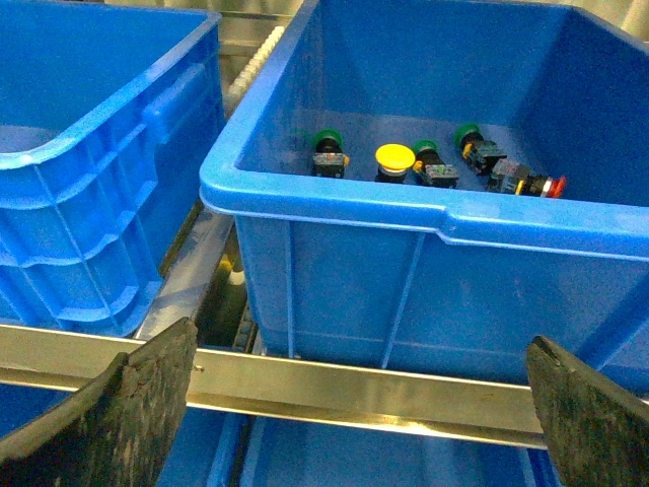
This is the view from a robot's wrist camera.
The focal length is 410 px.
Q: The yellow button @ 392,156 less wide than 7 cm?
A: Yes
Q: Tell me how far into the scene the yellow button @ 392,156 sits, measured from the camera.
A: ~42.0 cm
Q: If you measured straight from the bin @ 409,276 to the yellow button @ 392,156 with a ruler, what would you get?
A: ~23.5 cm
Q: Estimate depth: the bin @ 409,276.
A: ~21.4 cm
